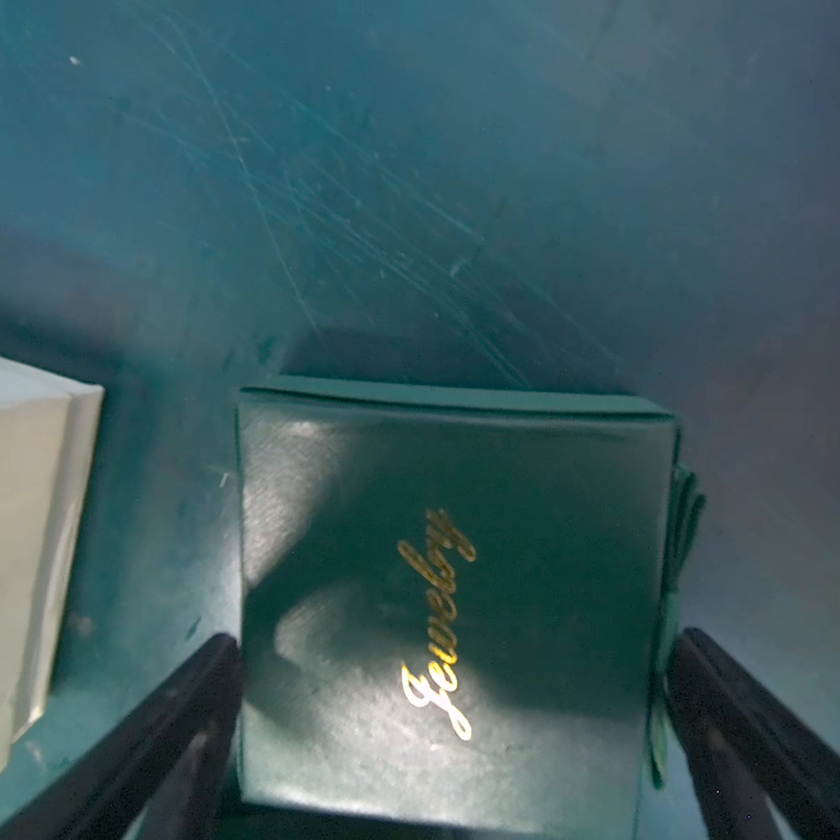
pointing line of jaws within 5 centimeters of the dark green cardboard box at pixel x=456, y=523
Yes
